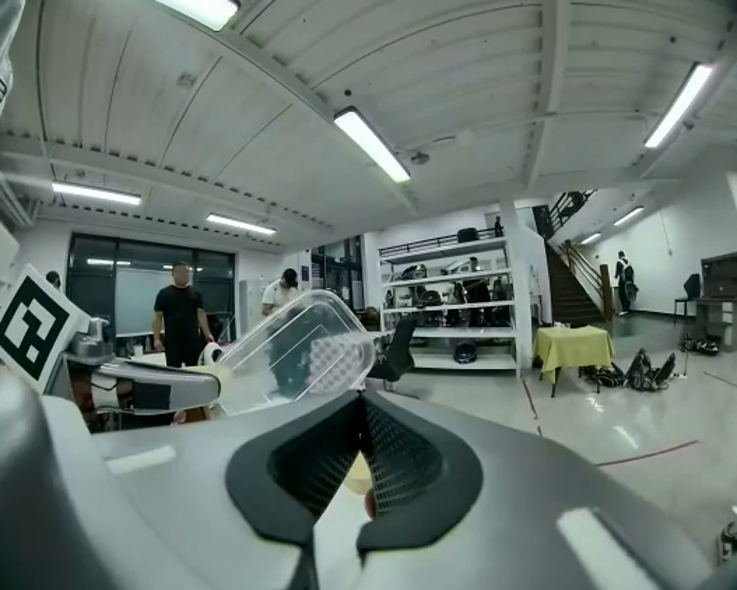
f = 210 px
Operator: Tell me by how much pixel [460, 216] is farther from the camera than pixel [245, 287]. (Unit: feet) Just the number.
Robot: 8.5
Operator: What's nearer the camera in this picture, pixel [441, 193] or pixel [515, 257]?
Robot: pixel [515, 257]
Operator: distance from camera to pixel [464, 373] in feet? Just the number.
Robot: 9.4
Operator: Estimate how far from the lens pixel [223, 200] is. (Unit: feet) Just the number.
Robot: 8.6
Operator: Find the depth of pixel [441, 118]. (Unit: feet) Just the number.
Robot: 5.7
